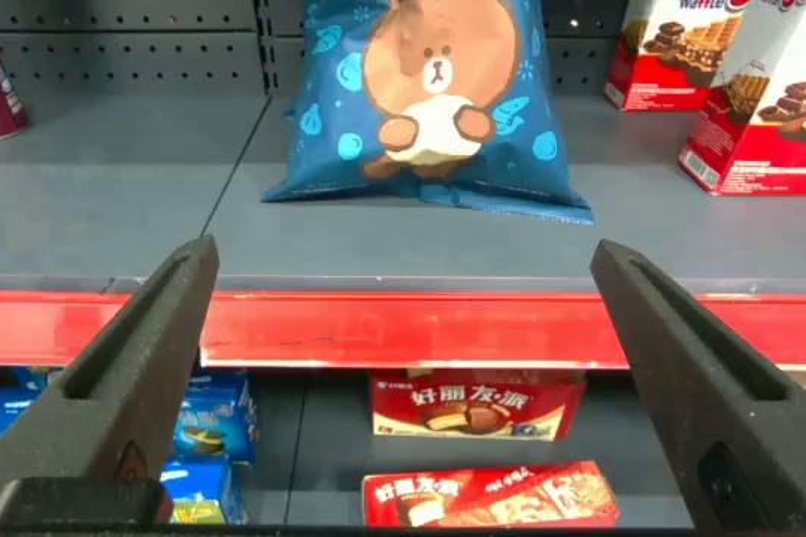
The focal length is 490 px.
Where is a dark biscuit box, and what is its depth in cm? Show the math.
Position in the image: (517, 404)
Edge pixels: (372, 403), (576, 406)
Apparent size = √((576 − 372)² + (406 − 403)²) = 204 px
Physical size ≈ 25.2 cm
Distance from the camera = focal length × physical size / apparent size = 490 × 25.2 / 204 = 60.5 cm
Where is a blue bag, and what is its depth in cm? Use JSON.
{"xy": [427, 121], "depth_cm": 27.1}
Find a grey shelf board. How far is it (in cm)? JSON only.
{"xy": [745, 240], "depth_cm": 28.1}
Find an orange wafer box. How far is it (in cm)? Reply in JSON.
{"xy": [679, 32], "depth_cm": 40.1}
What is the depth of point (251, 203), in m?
0.319
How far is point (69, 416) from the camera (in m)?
0.071
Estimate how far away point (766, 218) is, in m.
0.299
